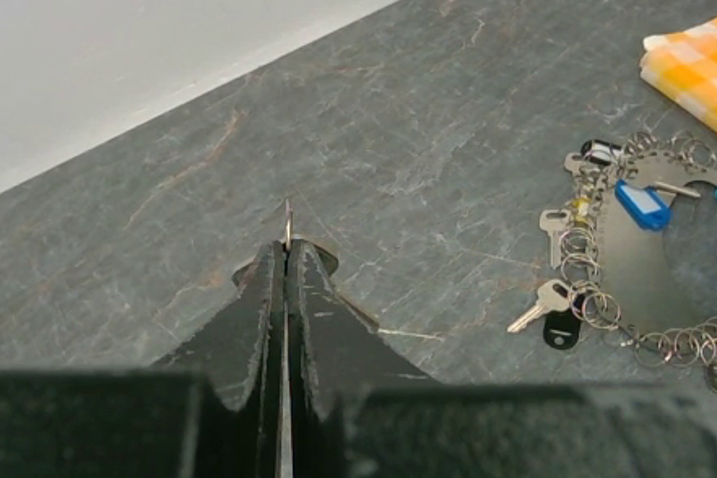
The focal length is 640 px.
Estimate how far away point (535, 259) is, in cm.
46.5
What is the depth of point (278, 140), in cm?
64.0
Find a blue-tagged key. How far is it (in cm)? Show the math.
Location: (646, 207)
Edge pixels: (623, 181), (662, 226)
Apparent size = √((662 - 623)² + (226 - 181)²) = 60 px
True size ≈ 4.6 cm
Distance from the camera = focal length · true size / apparent size = 640 · 4.6 / 60 = 49.1 cm
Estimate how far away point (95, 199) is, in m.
0.67
